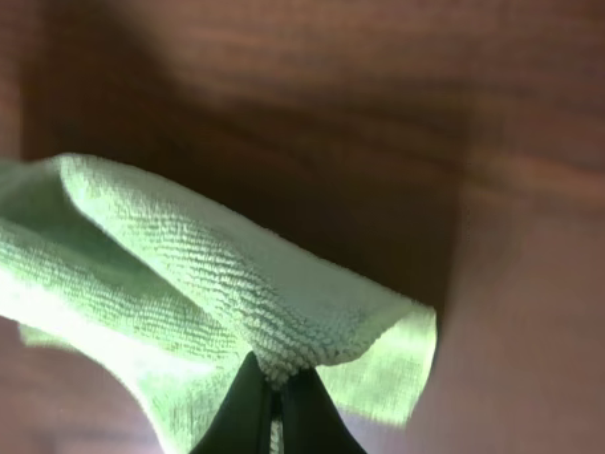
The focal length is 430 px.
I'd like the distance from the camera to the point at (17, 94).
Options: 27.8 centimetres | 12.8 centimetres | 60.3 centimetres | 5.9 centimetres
27.8 centimetres

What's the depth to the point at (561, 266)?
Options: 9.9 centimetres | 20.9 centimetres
20.9 centimetres

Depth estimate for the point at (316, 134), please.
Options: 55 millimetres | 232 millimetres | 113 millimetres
232 millimetres

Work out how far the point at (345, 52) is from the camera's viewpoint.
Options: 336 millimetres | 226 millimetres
226 millimetres

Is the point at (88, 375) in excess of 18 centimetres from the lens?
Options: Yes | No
Yes

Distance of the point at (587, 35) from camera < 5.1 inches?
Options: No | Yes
No

